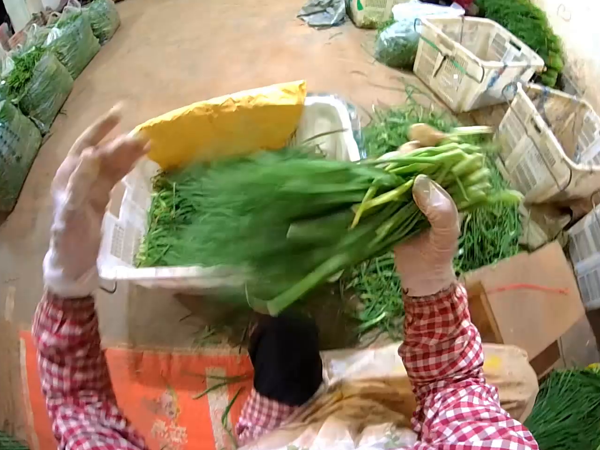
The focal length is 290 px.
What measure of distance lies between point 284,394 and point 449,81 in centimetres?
146.0

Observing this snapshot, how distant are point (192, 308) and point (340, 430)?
731 mm

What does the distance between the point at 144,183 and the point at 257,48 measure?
113.2 cm

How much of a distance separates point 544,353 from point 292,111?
104.1 cm

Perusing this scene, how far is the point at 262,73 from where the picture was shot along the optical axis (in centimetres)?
133.3

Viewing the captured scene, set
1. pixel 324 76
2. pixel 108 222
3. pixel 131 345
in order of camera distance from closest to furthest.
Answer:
pixel 108 222, pixel 131 345, pixel 324 76

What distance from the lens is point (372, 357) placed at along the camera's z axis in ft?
1.801

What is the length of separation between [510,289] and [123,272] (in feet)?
3.077

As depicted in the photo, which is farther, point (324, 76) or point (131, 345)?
point (324, 76)

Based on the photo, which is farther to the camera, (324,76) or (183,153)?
(324,76)

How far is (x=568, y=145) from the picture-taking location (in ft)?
3.329

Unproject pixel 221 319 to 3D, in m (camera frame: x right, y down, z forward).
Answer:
(-0.250, 0.287, 0.832)

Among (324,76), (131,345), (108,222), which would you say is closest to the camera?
(108,222)

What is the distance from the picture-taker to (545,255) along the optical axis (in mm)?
630

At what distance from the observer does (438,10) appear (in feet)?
3.716

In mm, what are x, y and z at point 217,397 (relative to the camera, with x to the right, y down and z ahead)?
(-266, 517, 733)

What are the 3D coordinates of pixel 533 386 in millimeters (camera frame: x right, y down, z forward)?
(404, 294, 322)

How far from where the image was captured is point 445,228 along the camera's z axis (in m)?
0.192

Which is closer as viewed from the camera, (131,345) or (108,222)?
(108,222)

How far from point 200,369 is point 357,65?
62.55 inches

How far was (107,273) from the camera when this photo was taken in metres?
0.555

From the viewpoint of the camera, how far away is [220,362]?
79.2cm

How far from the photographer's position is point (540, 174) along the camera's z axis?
0.820 metres
